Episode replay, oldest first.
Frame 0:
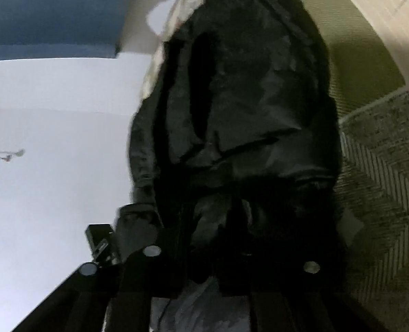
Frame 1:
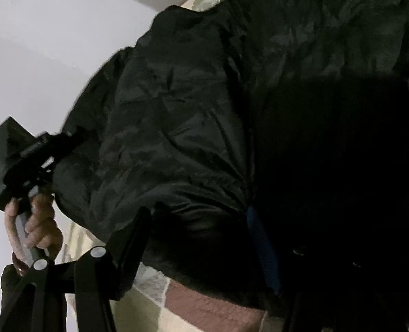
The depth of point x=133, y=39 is 76 cm.
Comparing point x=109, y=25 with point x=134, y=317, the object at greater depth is point x=109, y=25.
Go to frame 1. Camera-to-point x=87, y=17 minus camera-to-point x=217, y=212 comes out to 49 cm.
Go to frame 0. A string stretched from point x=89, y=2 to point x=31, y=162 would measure 102 cm.
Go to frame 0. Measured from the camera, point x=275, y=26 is 11 cm away.
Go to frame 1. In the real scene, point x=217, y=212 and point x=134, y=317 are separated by 22 cm, point to point.
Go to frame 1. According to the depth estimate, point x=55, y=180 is 22 cm from the camera.
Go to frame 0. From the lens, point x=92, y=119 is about 120 cm away.
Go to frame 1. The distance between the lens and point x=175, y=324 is 16 cm.
